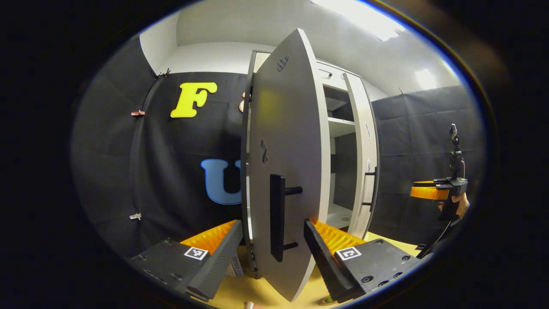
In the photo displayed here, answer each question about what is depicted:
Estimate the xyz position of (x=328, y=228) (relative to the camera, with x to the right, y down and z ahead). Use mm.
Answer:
(53, 79, 108)

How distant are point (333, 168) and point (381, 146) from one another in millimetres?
756

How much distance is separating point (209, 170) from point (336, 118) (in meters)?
0.850

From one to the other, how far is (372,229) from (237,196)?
1.292 meters

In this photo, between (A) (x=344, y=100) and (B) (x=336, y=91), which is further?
(A) (x=344, y=100)

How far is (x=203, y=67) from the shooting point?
0.761m

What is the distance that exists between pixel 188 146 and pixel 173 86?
514mm

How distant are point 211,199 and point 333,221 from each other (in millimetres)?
723

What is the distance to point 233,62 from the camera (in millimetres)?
884

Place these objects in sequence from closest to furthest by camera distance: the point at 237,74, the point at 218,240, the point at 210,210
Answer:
the point at 218,240
the point at 210,210
the point at 237,74

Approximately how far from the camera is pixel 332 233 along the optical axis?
9.8cm

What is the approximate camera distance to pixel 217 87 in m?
0.817

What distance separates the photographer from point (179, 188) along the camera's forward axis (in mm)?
678

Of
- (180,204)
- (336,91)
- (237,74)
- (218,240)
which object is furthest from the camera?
(237,74)

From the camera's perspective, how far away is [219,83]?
82.4 centimetres

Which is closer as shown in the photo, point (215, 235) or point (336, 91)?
point (215, 235)

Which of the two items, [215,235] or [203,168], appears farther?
[203,168]

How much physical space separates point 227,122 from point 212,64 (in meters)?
0.631

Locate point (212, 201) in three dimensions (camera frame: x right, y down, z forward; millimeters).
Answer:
(-396, 334, 790)

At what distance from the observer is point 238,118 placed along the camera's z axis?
88.5cm

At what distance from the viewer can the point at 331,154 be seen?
2.416ft

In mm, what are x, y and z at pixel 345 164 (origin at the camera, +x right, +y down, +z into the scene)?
(379, 49, 660)

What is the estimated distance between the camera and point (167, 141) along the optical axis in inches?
25.29
